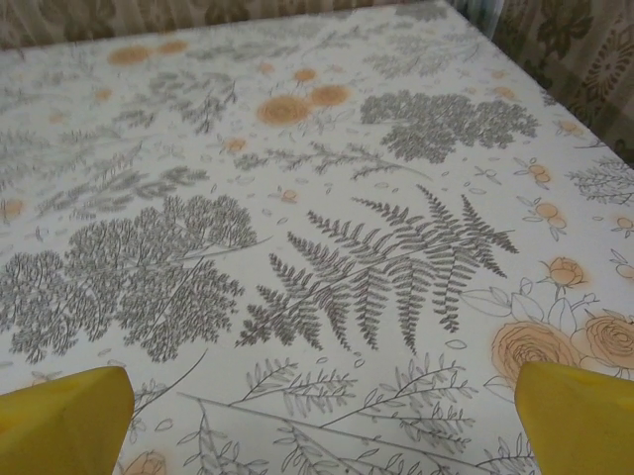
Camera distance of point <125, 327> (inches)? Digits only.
7
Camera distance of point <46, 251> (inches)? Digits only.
9
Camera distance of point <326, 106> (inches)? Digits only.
12
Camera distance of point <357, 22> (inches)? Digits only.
16
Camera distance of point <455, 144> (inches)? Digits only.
11
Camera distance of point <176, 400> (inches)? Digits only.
7
